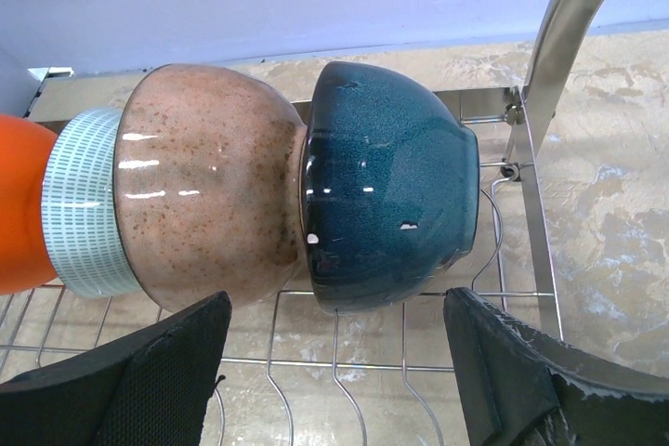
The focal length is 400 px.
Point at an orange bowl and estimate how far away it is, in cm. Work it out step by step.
Location: (9, 143)
Endpoints: (10, 116), (10, 293)
Span in the image = 293 − 116 = 177 px
True span ≈ 10.6 cm
Distance = focal length × true span ÷ span in the image = 400 × 10.6 ÷ 177 = 24.0 cm
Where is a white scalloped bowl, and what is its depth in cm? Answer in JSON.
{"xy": [78, 206], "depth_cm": 18.9}
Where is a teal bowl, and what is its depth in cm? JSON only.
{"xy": [389, 158], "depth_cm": 14.9}
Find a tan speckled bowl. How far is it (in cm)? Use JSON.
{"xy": [212, 130], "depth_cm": 16.0}
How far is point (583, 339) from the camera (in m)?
0.244
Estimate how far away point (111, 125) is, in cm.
20.9
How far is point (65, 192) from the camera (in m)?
0.187
